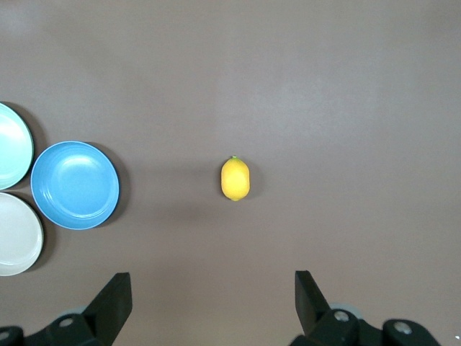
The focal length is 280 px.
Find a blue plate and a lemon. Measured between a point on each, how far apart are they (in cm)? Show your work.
Blue plate: pixel (74, 180), depth ≈ 62.5 cm
Lemon: pixel (234, 172), depth ≈ 54.9 cm
Difference in the image plane ≈ 36.1 cm
Depth difference = 62.5 − 54.9 = 7.6 cm
Straight-line distance = √(difference in the image plane² + depth difference²) = √(36.1² + 7.6²) = 36.9 cm
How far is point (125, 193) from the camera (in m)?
0.63
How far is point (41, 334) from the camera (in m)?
0.10
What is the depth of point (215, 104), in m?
0.60
